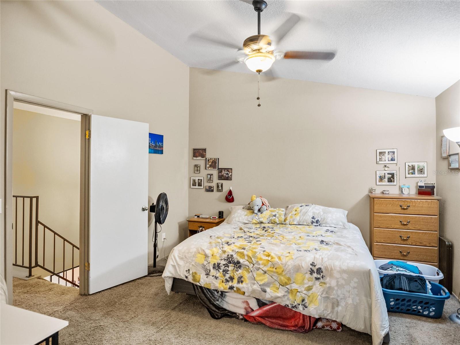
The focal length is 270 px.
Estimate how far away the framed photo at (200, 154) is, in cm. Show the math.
Edge pixels: (192, 153), (206, 153)
Physical span ≈ 24.5 cm
Apparent span = 206 - 192 = 14 px
Depth = focal length · physical span / apparent span = 270 · 24.5 / 14 = 472.5 cm
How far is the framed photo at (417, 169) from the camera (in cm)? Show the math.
Edge pixels: (405, 169), (427, 169)
Physical span ≈ 29.1 cm
Apparent span = 427 - 405 = 22 px
Depth = focal length · physical span / apparent span = 270 · 29.1 / 22 = 357.1 cm
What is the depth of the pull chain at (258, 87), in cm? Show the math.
Edge pixels: (257, 72), (258, 107)
Physical span ≈ 29.8 cm
Apparent span = √((258 - 257)² + (107 - 72)²) = 35 px
Depth = focal length · physical span / apparent span = 270 · 29.8 / 35 = 229.9 cm
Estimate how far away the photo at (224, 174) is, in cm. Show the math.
Edge pixels: (217, 174), (232, 174)
Physical span ≈ 25.3 cm
Apparent span = 232 - 217 = 15 px
Depth = focal length · physical span / apparent span = 270 · 25.3 / 15 = 455.4 cm
